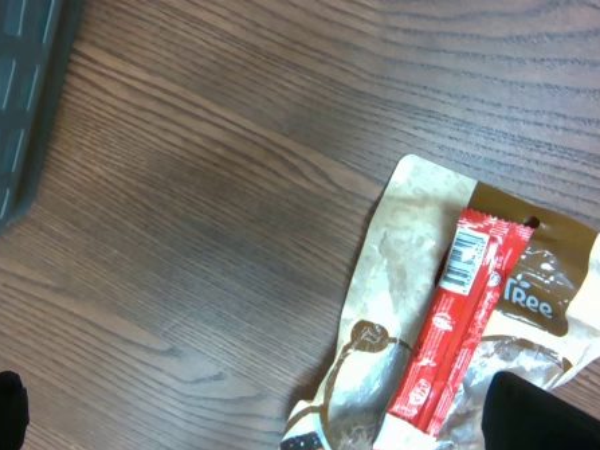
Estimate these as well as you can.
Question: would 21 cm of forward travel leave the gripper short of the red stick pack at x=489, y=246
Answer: No.

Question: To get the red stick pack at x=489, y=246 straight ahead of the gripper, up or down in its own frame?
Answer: Down.

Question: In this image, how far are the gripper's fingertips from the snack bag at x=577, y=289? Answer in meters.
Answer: 0.221 m.

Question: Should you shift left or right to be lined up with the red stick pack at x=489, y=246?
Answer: Right.

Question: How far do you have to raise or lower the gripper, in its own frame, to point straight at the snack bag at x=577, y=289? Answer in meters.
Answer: 0.050 m down.

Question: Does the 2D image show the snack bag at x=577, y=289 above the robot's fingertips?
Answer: Yes.

